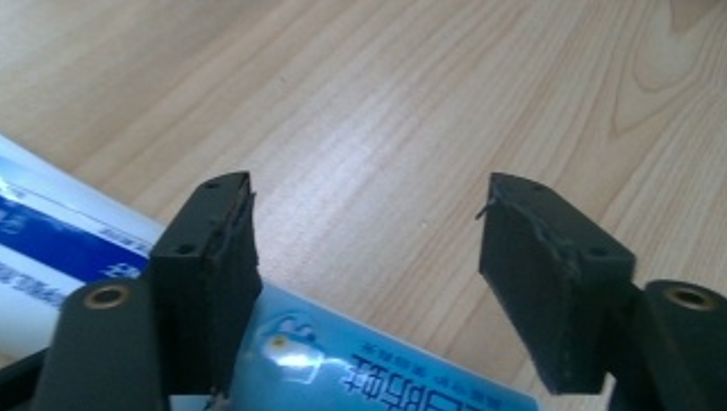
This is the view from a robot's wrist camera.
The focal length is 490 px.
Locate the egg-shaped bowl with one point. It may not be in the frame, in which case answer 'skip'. skip
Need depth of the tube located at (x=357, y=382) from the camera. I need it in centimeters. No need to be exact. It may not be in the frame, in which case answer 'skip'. 10 centimetres
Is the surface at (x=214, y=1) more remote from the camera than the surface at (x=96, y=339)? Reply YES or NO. YES
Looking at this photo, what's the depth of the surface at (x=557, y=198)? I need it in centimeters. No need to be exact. 10 centimetres
